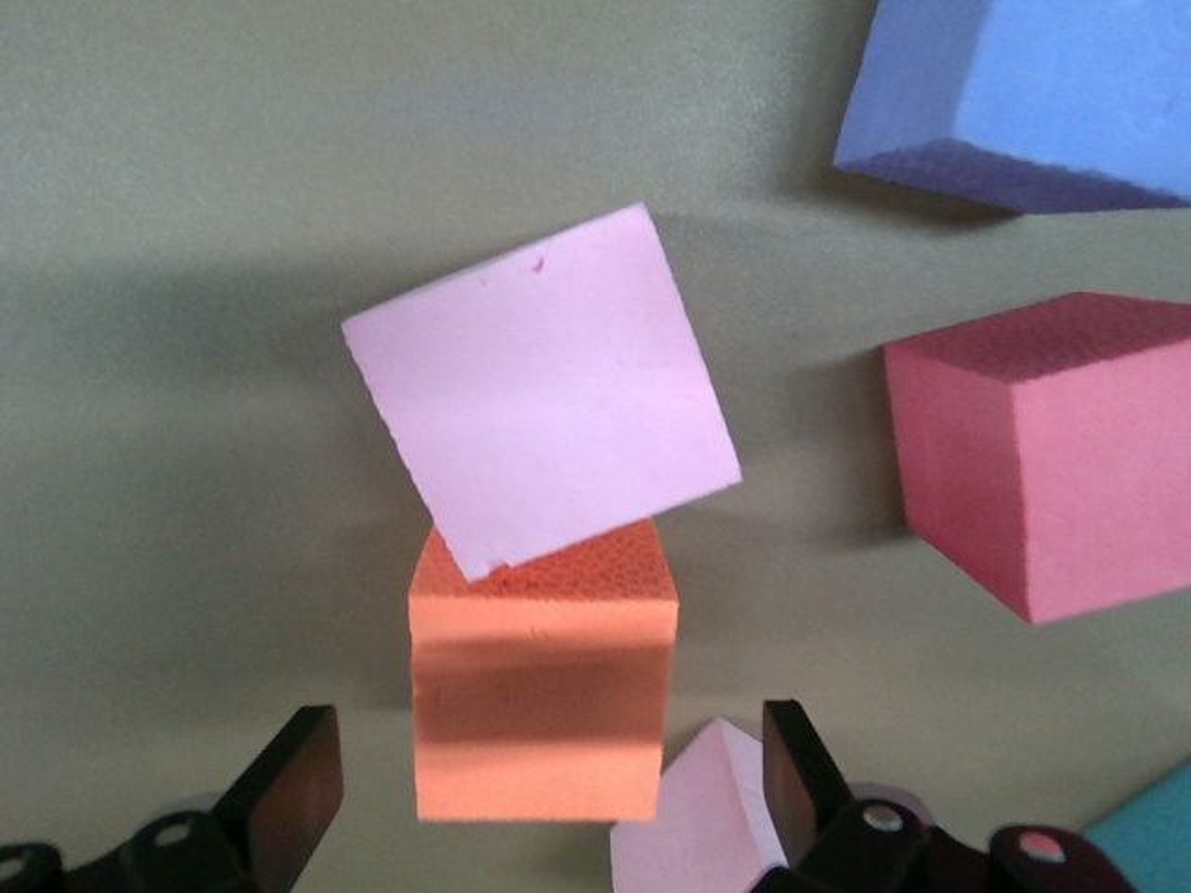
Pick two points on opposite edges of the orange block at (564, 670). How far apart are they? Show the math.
Real size ≈ 5.6 cm
Edge pixels: (414, 670), (669, 670)
Size in the image = 669 - 414 = 255 px
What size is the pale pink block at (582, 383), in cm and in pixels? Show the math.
Real size ≈ 6.2 cm
Edge pixels: (401, 453), (695, 340)
Size in the image = √((695 - 401)² + (453 - 340)²) = 315 px
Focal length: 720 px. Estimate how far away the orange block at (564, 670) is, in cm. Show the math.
Distance = focal length · real size / size in the image = 720 · 5.6 / 255 = 15.8 cm
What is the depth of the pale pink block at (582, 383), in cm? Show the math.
Distance = focal length · real size / size in the image = 720 · 6.2 / 315 = 14.2 cm
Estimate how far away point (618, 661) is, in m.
0.160
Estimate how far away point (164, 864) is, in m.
0.096
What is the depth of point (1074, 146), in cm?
13.4
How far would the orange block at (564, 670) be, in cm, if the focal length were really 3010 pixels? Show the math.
Distance = focal length · real size / size in the image = 3010 · 5.6 / 255 = 66.1 cm
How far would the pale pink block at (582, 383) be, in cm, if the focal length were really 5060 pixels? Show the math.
Distance = focal length · real size / size in the image = 5060 · 6.2 / 315 = 99.6 cm
